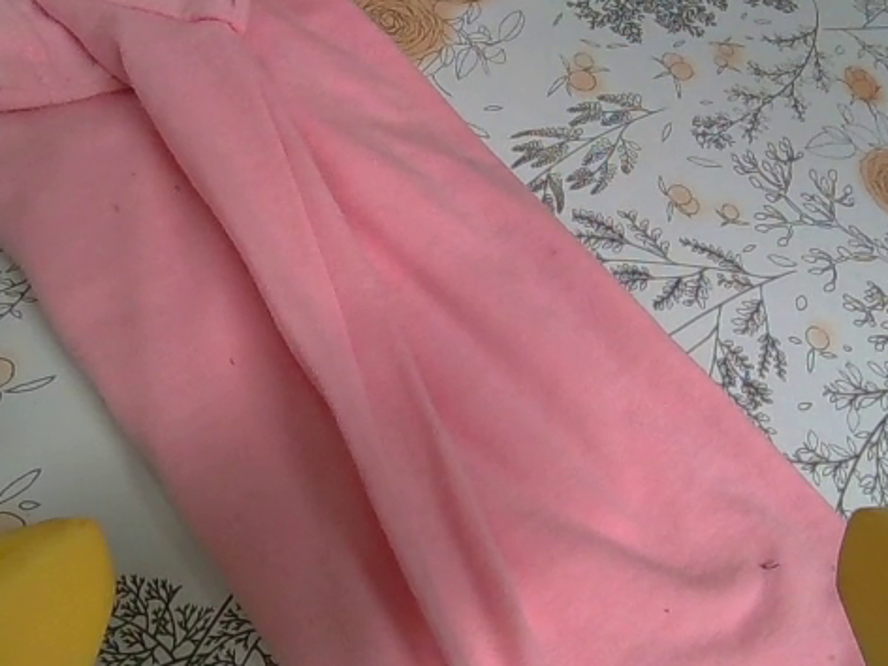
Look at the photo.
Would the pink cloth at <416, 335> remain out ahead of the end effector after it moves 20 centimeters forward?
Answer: no
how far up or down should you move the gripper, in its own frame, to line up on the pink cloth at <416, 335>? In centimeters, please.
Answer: Shift 3.4 centimeters down.
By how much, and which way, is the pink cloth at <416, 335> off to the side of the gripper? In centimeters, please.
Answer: Roughly 1.4 centimeters left.
